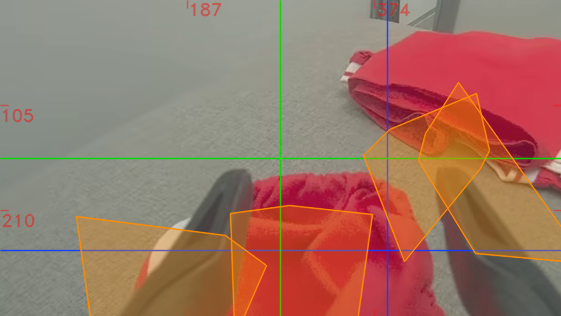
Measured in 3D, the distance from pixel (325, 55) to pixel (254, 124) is 0.138 m.
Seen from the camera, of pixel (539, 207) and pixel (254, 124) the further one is pixel (254, 124).
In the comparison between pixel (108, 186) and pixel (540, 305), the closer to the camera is pixel (540, 305).
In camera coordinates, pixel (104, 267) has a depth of 0.252 m.
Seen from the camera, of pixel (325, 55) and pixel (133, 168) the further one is pixel (325, 55).
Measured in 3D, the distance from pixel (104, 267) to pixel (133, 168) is 0.085 m.
